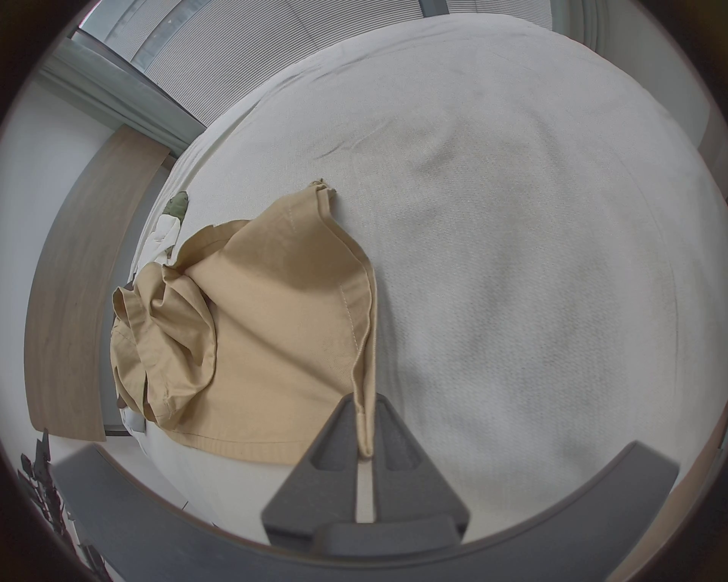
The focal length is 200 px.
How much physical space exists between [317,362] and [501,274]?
0.377 feet

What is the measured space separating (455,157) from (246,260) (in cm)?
17.6

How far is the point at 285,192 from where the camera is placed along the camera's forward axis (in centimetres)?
18.3

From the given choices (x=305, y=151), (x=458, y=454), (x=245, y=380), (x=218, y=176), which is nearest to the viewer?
(x=458, y=454)

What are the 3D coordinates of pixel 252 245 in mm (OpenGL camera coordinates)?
(-80, 33, -128)

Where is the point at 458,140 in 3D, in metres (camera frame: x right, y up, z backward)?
(0.075, 0.120, -0.122)

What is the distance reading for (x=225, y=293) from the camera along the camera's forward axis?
141 millimetres

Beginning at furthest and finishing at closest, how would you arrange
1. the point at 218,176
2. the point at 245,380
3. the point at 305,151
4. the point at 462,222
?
the point at 218,176
the point at 305,151
the point at 245,380
the point at 462,222

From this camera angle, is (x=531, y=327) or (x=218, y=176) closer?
(x=531, y=327)

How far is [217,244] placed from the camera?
0.15 meters

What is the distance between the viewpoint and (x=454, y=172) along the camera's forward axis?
0.385ft

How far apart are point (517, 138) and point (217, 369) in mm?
322

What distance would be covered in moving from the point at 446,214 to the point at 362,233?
0.189ft

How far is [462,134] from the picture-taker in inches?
4.80

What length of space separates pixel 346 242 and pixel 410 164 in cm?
8.5

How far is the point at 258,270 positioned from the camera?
0.14 meters

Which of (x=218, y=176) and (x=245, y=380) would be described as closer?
(x=245, y=380)

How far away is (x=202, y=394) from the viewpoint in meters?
0.15

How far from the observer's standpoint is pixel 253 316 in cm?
12.9

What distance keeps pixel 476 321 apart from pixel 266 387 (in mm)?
143

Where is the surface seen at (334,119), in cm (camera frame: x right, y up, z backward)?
(-3.6, 21.0, -19.2)

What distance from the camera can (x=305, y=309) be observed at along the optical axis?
0.402ft
